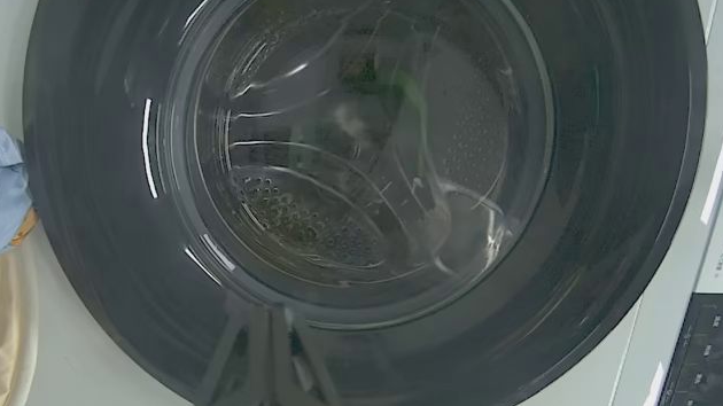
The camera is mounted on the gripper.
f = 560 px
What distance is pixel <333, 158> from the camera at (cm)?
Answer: About 47.7 cm
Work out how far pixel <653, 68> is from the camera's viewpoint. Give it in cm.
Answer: About 40.6 cm
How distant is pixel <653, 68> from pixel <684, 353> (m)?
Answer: About 0.214 m
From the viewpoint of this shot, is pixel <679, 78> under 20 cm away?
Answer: No
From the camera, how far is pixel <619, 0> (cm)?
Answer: About 40.1 cm
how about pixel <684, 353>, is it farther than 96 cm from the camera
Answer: No
